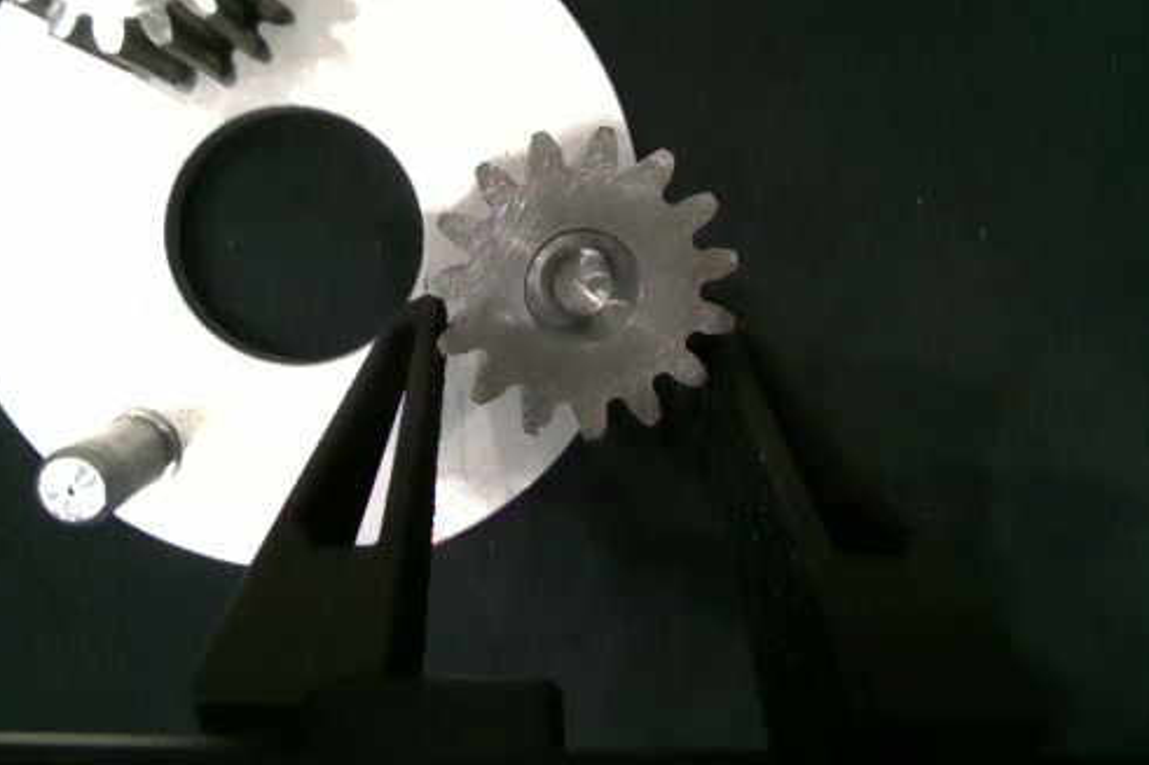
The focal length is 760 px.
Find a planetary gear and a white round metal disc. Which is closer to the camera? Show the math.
Planetary gear: at (576, 286), depth ~ 10.9 cm
White round metal disc: at (436, 50), depth ~ 14.2 cm
Depths: 10.9 < 14.2
Closer: planetary gear
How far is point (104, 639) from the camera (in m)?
0.164
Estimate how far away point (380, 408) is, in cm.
9.7
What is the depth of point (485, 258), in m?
0.109
